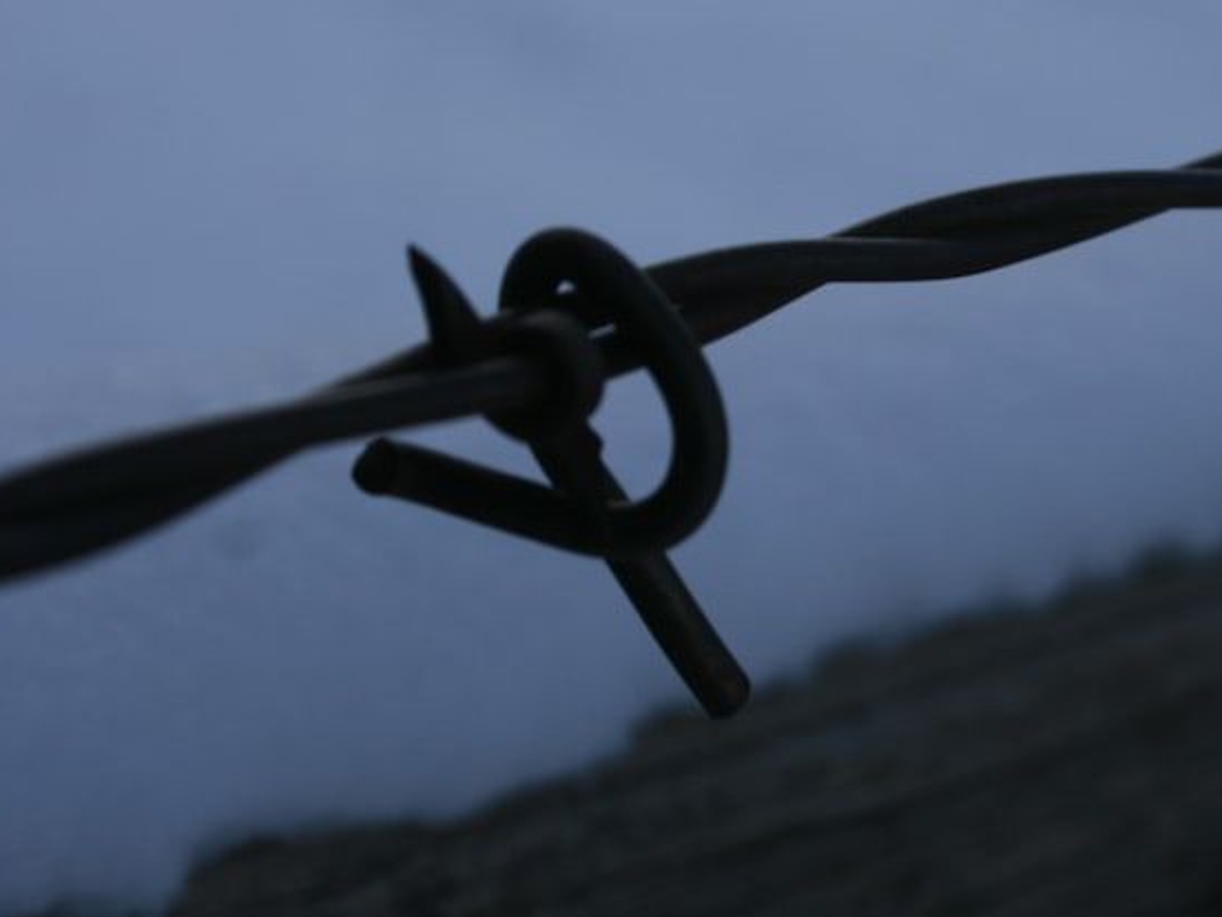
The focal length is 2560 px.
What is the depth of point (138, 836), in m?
0.193
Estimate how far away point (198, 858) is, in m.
0.197
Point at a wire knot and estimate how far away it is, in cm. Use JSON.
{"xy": [567, 437], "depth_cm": 15.1}
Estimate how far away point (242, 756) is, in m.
0.199
